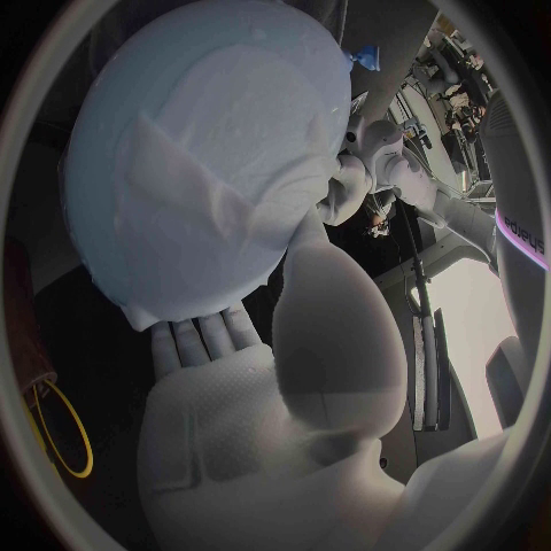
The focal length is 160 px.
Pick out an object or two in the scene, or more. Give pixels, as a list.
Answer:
- white sheet mask (219,172)

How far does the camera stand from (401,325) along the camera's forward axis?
138.9 cm
